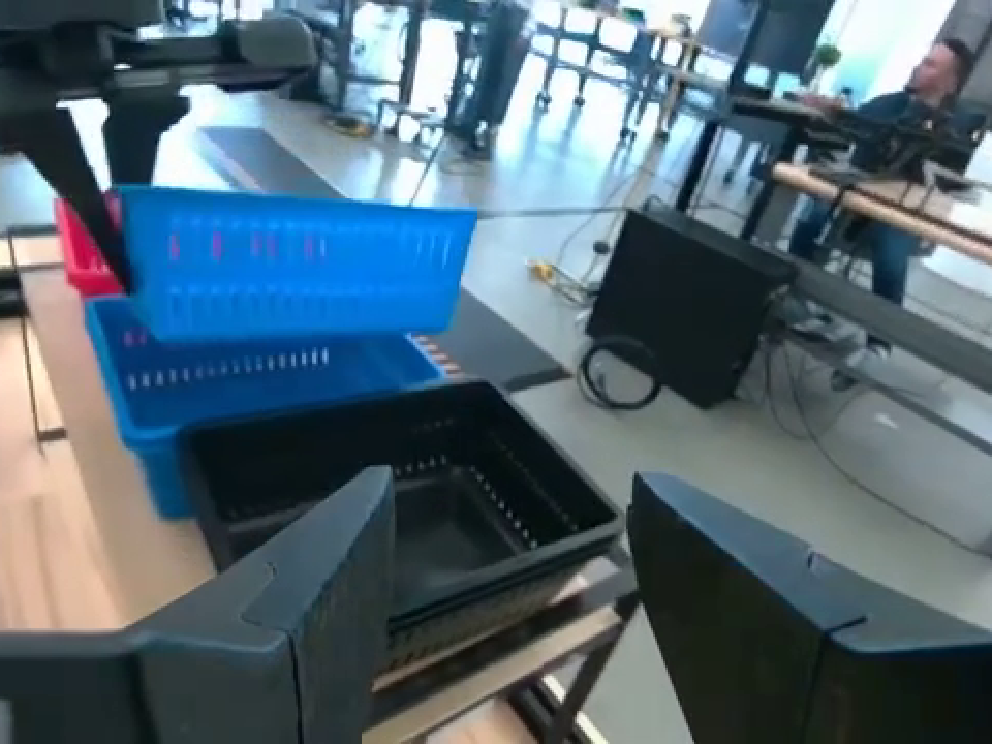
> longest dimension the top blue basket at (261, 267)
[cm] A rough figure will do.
14 centimetres.
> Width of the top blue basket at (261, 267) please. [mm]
57 millimetres.
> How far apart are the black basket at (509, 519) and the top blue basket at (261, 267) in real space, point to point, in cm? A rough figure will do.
17 centimetres.
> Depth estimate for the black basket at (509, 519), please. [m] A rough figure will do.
0.33 metres.
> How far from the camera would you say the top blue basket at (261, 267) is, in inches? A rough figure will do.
10 inches.
